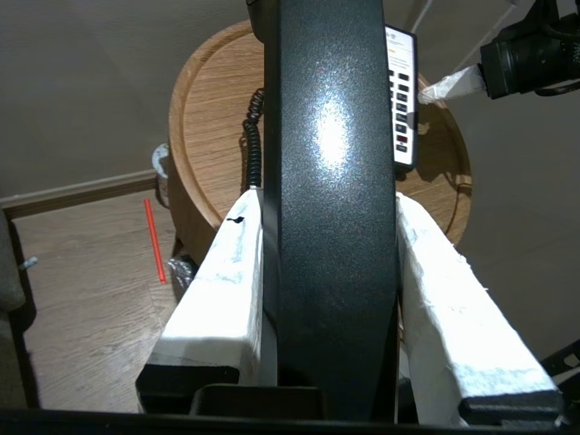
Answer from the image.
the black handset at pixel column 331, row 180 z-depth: 9.7 centimeters.
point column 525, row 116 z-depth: 92.8 centimeters.
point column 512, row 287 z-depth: 109.3 centimeters.
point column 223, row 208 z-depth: 42.9 centimeters.
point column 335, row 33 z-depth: 10.8 centimeters.
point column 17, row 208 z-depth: 93.2 centimeters.
